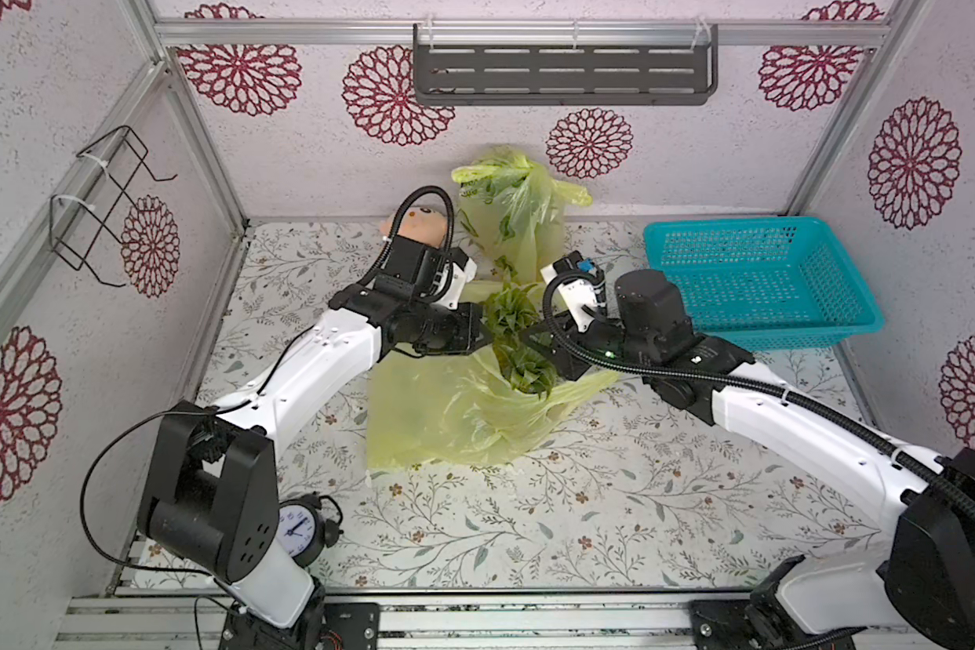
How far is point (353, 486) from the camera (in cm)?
88.3
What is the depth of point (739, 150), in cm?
116.3
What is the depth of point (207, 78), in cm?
102.4
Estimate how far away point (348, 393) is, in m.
0.986
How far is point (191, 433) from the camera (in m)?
0.481
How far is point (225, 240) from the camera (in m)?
1.256
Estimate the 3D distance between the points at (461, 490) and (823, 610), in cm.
47.7
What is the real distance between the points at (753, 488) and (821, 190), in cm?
64.1
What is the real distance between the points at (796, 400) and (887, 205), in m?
0.663
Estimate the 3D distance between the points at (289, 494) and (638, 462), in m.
0.534
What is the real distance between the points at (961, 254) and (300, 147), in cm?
111.4
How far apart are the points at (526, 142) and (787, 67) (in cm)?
47.8
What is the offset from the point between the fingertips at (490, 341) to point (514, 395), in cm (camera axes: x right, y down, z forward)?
3.2, 6.6, -6.6
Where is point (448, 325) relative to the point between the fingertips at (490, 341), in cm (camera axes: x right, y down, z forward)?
-5.5, -3.2, -9.9
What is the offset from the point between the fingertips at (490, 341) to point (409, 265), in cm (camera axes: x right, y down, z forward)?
-9.6, -10.8, -17.1
